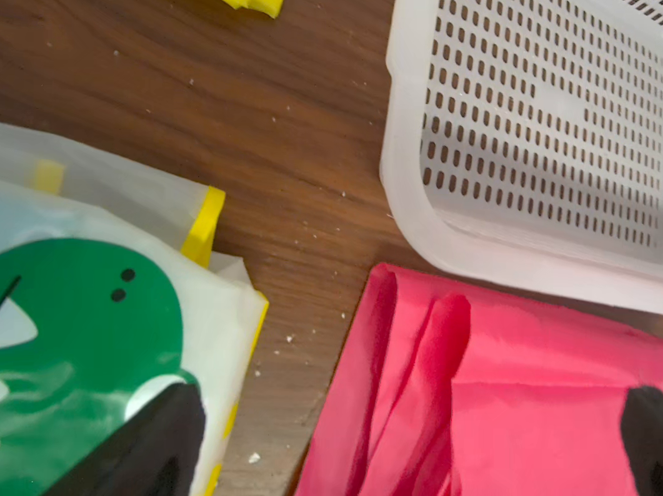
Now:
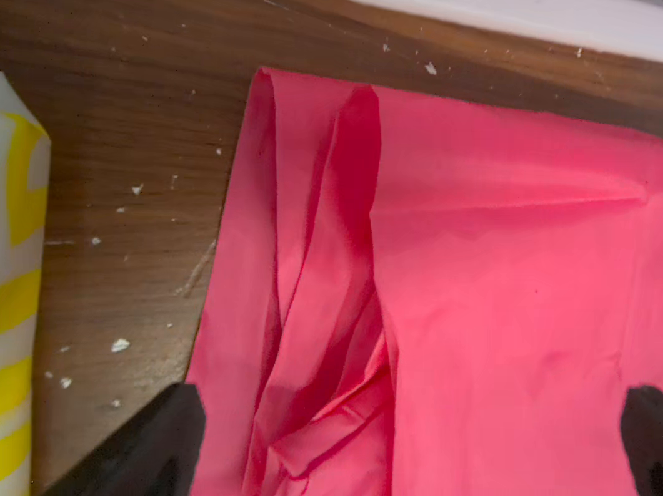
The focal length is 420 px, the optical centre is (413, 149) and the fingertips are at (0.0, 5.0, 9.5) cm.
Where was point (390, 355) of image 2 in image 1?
[453, 494]
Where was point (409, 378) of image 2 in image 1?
out of view
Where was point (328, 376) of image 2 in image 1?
out of view
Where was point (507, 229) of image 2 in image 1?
[538, 402]
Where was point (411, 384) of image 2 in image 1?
out of view
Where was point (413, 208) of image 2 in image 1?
[478, 380]
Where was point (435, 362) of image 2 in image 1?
out of view
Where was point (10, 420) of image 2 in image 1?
out of view
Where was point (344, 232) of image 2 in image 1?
[427, 391]
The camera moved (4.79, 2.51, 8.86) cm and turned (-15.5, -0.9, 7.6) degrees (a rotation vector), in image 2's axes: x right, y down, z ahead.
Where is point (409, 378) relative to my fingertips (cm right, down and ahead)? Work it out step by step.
Match in image 1: out of view, so can't triangulate
Depth by eye ~ 16.0 cm
Right of the camera ~ -0.2 cm
Down from the camera ~ 8.1 cm
From the fingertips = (right, down, depth) - fingertips = (-0.2, 8.1, 16.0) - (0.0, 5.0, 9.5) = (-0.2, 3.1, 6.5) cm
Would closing now pinch that exact spot? no
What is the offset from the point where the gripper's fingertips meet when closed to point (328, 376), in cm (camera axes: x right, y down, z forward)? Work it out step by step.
Match in image 1: out of view, so can't triangulate
Depth by eye ~ 16.8 cm
Right of the camera ~ -3.4 cm
Down from the camera ~ 8.5 cm
From the fingertips = (right, down, depth) - fingertips = (-3.4, 8.5, 16.8) - (0.0, 5.0, 9.5) = (-3.4, 3.5, 7.3) cm
Would closing now pinch that exact spot? no
